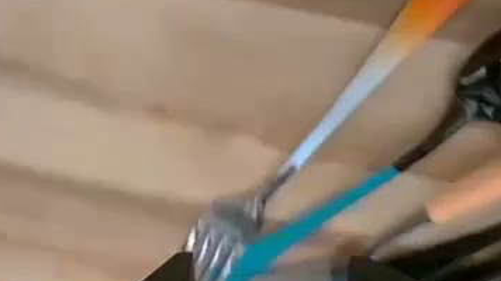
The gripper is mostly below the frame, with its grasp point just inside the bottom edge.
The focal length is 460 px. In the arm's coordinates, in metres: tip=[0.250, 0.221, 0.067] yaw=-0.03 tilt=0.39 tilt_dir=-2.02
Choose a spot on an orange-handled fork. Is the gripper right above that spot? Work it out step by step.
Orange-handled fork: at (345, 97)
Where the gripper would land: (304, 115)
Gap right in the picture ≈ 0.013 m
Gap up in the picture ≈ 0.009 m
Picture right, in the arm's axes = (cos(yaw), sin(yaw)) = (cos(-0.03), sin(-0.03)) = (1.000, -0.030)
Picture up, in the arm's axes = (-sin(yaw), cos(yaw)) = (0.030, 1.000)
Move = gap right × picture right + gap up × picture up = 0.013 × (1.000, -0.030) + 0.009 × (0.030, 1.000) = (0.013, 0.009) m
Goal = tip + move = (0.250, 0.221) + (0.013, 0.009) = (0.263, 0.230) m
Length of the move = √(0.013² + 0.009²) = 0.016 m
Lined up (within 0.02 m)? 0.016 < 0.02, so yes
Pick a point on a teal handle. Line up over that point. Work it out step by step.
Teal handle: at (311, 221)
Where the gripper would land: (304, 115)
Gap right in the picture ≈ 0.007 m
Gap up in the picture ≈ -0.050 m
Picture right, in the arm's axes = (cos(yaw), sin(yaw)) = (cos(-0.03), sin(-0.03)) = (1.000, -0.030)
Picture up, in the arm's axes = (-sin(yaw), cos(yaw)) = (0.030, 1.000)
Move = gap right × picture right + gap up × picture up = 0.007 × (1.000, -0.030) + (-0.050) × (0.030, 1.000) = (0.005, -0.050) m
Goal = tip + move = (0.250, 0.221) + (0.005, -0.050) = (0.255, 0.171) m
Length of the move = √(0.005² + (-0.050)²) = 0.050 m
Lined up before the move (within 0.02 m)? 0.050 ≥ 0.02, so no
